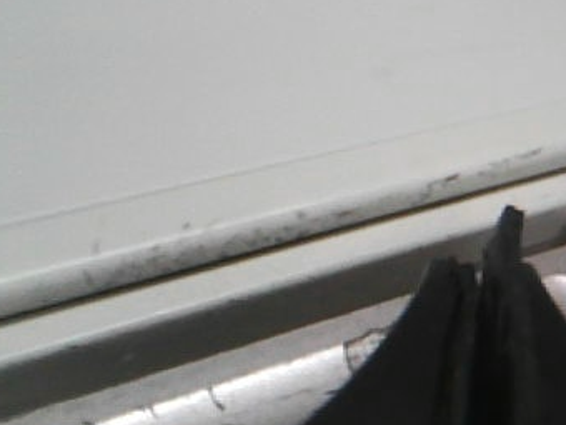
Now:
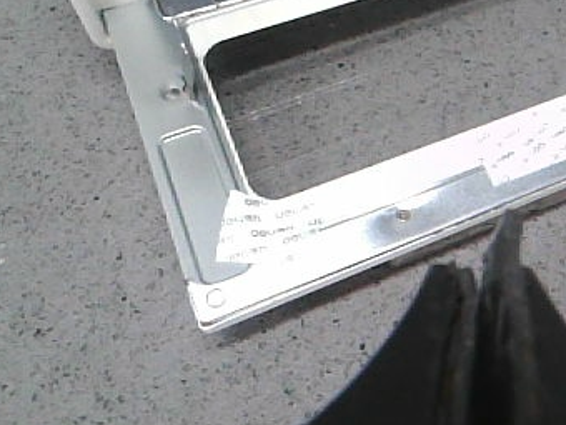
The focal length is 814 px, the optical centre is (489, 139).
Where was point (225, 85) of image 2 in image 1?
out of view
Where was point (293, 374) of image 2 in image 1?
out of view
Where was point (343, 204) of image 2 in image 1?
out of view
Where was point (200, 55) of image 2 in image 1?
out of view
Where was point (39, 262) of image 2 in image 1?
out of view
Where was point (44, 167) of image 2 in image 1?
out of view
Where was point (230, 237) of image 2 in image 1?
out of view
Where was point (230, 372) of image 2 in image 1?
out of view
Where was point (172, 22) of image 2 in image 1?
out of view
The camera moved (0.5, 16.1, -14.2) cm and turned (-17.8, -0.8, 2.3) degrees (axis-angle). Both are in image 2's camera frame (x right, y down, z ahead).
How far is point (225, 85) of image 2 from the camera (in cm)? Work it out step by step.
Match in image 1: out of view, so can't triangulate
Depth by eye: about 39.9 cm
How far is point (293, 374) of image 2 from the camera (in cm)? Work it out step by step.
Match in image 1: out of view, so can't triangulate
Depth by eye: about 32.2 cm
